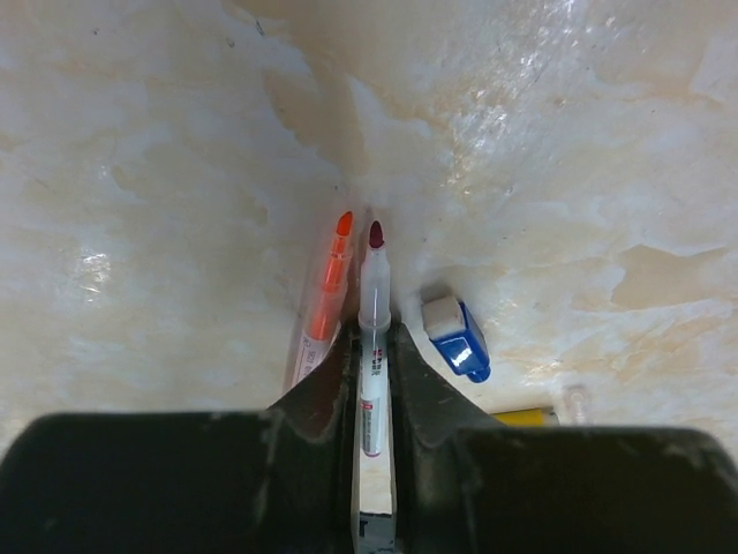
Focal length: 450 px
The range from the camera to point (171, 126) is 95mm.
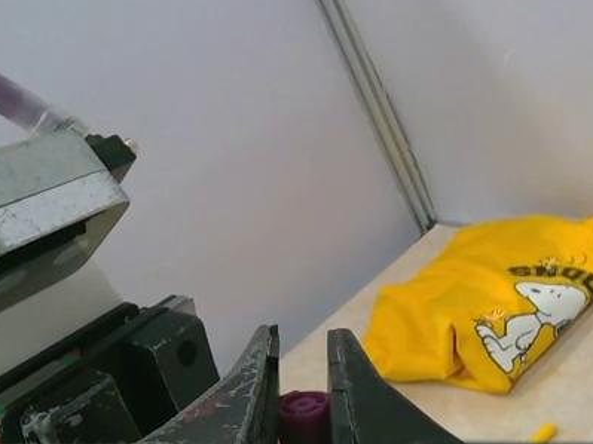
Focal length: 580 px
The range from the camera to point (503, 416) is 567mm.
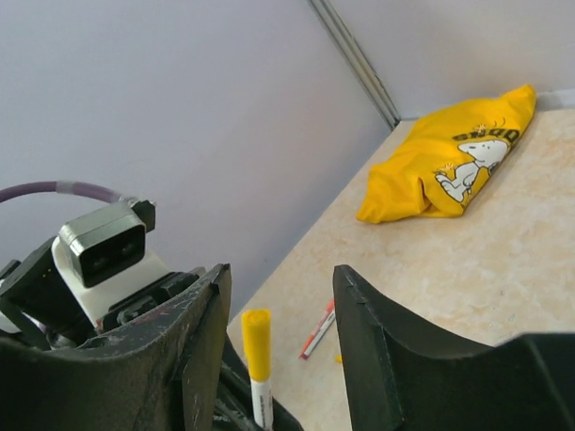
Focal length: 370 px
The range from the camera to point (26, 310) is 261mm.
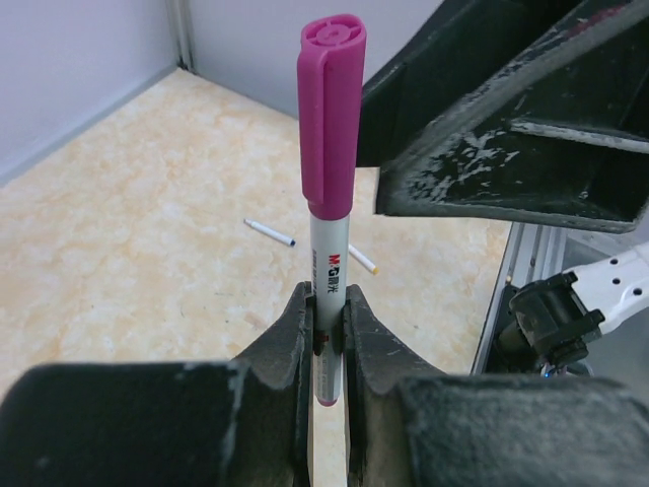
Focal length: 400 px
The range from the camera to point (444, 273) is 593mm.
